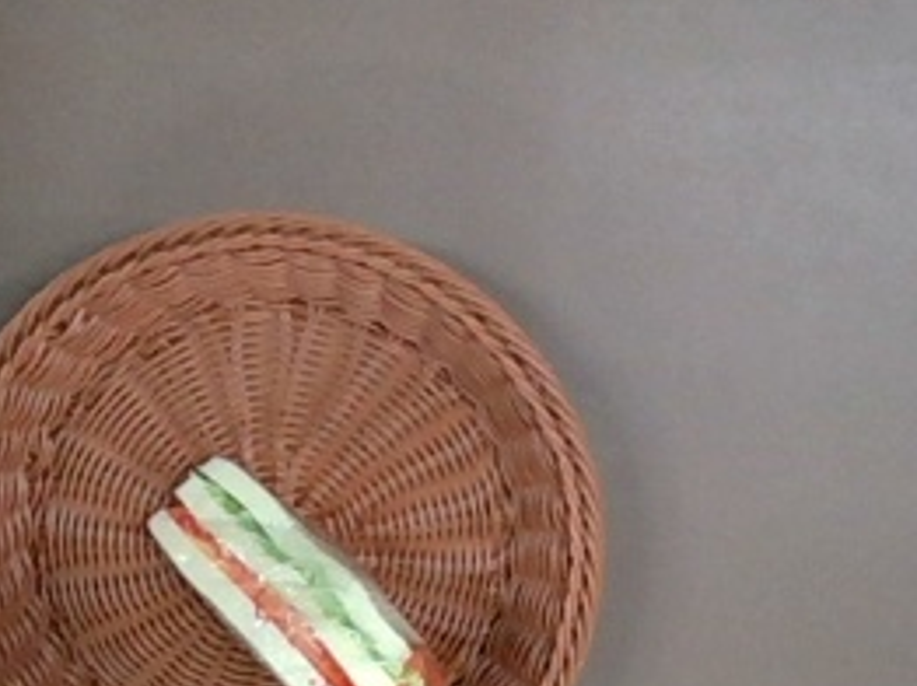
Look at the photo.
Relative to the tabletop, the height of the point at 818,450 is 0 cm.
